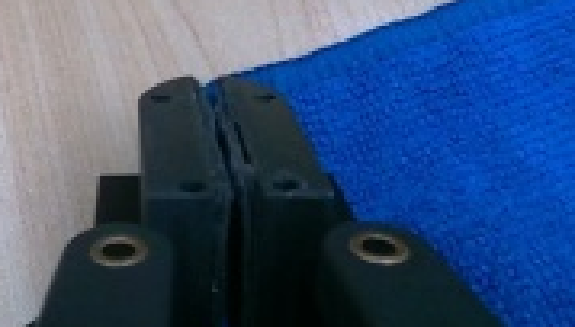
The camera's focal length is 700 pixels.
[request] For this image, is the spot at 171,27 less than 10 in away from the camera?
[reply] yes
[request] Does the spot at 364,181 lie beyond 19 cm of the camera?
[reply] no
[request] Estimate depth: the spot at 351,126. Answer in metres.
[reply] About 0.103 m from the camera.
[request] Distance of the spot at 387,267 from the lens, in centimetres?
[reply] Close to 6.9 cm.
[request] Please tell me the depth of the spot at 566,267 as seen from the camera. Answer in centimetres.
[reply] Somewhere near 10.2 cm.
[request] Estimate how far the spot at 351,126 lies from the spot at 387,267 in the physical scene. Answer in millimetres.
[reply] Around 37 mm.
